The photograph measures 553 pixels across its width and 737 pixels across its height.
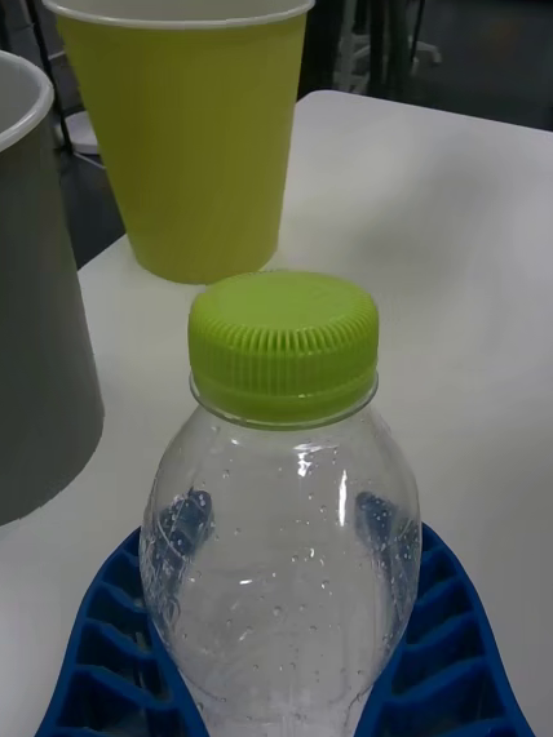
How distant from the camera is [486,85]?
3.25 meters

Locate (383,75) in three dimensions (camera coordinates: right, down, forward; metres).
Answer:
(0.333, -0.918, 1.551)

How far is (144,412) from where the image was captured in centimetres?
39.3

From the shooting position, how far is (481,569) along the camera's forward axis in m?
0.31

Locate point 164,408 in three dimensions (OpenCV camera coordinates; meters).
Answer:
(-0.087, 0.031, 0.396)

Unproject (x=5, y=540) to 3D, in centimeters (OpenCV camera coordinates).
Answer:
(-16.9, 10.7, 32.1)

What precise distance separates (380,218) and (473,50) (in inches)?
161.72

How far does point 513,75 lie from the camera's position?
3389mm

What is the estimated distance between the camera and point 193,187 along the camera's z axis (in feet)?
1.39

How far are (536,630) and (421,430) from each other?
0.15 meters

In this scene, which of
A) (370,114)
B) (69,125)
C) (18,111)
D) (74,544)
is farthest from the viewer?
(69,125)

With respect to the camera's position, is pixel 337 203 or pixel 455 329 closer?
pixel 455 329

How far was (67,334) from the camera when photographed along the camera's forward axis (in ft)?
0.96

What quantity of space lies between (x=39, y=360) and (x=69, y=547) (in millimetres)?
124

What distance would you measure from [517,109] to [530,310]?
3.14 meters

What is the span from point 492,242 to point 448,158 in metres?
0.22

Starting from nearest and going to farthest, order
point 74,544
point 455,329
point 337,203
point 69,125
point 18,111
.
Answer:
point 18,111
point 74,544
point 455,329
point 337,203
point 69,125

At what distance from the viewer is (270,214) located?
49.0 centimetres

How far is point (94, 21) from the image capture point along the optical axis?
1.070 feet

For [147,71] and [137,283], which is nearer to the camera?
[147,71]

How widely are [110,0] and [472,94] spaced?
3318 mm

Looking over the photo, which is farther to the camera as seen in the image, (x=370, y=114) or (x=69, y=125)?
(x=69, y=125)

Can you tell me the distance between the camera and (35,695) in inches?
10.41
